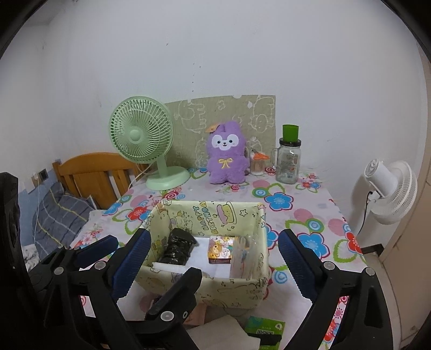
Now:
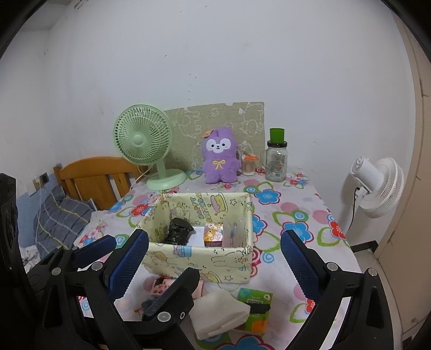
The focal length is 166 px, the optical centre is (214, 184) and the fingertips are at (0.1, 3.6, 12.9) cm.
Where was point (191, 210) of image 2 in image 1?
[194, 221]
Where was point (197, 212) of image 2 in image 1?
[200, 223]
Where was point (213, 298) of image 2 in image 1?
[218, 326]
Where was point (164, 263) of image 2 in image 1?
[162, 288]
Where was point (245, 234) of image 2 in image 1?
[259, 260]
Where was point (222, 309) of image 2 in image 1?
[229, 343]
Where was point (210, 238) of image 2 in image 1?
[216, 255]
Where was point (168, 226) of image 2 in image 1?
[167, 238]
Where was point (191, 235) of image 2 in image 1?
[194, 248]
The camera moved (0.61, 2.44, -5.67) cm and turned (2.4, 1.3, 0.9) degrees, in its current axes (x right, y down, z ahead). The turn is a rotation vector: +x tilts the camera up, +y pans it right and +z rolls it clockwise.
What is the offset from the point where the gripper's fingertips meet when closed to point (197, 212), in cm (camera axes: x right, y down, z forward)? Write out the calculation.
Same point in image 1: (200, 223)
Lens distortion: small
With the camera's turn undone = (200, 223) rotated by (-2.4, -1.3, -0.9) degrees = (197, 231)
Parallax in y = 231 - 212 = 19 px
Pixels from centre = 231 - 184 = 47 px
Depth = (focal length * move down - pixels from centre * move ahead) / parallax = (166 * 2.44 - 47 * (-5.67)) / 19 = (405.04 - (-266.49)) / 19 = 671.53 / 19 = 35.3 cm
Right of the camera = (x - centre x) * depth / focal length = (197 - 214) * 35.3 / 166 = -3.6 cm
Down from the camera = (y - centre y) * depth / focal length = (212 - 184) * 35.3 / 166 = 6.0 cm
Offset = (right, down, depth) - fingertips = (-3.6, 6.0, 35.3) - (0.1, 3.6, 12.9) = (-3.7, 2.4, 22.4) cm
If I closed now, would that point be between the fingertips? no
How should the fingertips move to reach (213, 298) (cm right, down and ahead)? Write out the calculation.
Same point in image 1: (218, 326)
Lens distortion: too large to triangulate
Estimated depth: about 20.1 cm
Right of the camera: about -0.2 cm
Down from the camera: about 16.5 cm
Offset = (right, down, depth) - fingertips = (-0.2, 16.5, 20.1) - (0.1, 3.6, 12.9) = (-0.3, 12.9, 7.2) cm
If I closed now, would that point be between the fingertips? no
